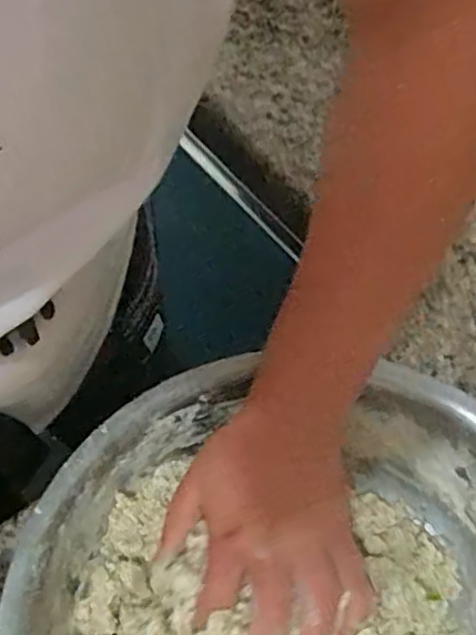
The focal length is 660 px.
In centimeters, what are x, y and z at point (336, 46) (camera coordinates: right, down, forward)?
(9.5, -26.6, 74.9)

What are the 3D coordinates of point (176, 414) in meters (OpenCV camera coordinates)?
(-0.040, 0.064, 0.421)

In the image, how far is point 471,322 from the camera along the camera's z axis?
1.948 feet

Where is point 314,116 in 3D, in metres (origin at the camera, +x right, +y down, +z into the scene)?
(0.070, -0.188, 0.705)

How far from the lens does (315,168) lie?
0.672 m

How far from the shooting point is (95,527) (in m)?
0.413

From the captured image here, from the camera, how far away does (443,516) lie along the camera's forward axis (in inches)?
18.29

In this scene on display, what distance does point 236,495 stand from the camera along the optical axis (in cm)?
37.7

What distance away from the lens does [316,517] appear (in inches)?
14.91

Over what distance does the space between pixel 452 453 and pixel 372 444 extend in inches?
2.04

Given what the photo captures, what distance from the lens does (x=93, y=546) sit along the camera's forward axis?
0.416 meters

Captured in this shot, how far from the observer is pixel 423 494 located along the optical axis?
0.468 meters

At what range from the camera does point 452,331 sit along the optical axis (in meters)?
0.587
